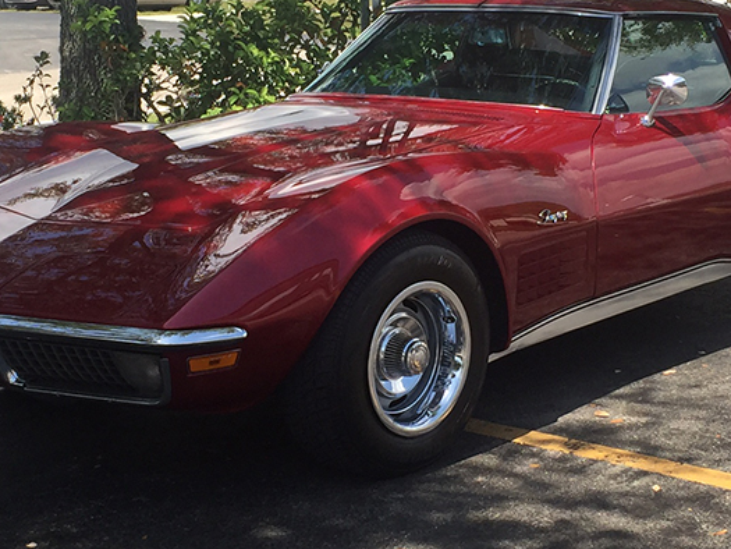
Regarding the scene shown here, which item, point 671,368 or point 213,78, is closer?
point 671,368

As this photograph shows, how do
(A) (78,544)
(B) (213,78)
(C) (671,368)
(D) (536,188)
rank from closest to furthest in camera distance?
1. (A) (78,544)
2. (D) (536,188)
3. (C) (671,368)
4. (B) (213,78)

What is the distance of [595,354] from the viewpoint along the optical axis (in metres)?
5.79

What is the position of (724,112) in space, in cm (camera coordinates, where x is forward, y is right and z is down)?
(564, 150, -68)

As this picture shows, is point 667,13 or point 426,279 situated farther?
point 667,13

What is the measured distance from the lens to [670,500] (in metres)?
4.17

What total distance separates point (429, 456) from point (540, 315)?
0.71 m

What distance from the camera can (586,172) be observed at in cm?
488

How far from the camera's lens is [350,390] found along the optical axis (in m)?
4.06

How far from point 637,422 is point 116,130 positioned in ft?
7.62

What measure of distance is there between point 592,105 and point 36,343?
232cm

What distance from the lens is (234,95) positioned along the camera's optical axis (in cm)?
808

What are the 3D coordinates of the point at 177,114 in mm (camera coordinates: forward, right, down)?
(8190, -1133, -961)

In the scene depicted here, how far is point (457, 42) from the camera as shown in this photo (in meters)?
5.57

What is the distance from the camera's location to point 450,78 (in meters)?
5.47

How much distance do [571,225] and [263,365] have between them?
140cm

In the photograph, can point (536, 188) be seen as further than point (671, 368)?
No

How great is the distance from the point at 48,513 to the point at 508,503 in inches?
55.7

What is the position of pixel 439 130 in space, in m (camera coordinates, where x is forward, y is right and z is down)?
(4.89, 0.27, -0.52)

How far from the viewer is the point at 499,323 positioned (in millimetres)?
4658

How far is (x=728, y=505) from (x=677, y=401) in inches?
40.7

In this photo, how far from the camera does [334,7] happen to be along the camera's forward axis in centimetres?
899

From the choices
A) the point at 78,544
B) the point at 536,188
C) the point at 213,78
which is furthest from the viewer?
the point at 213,78
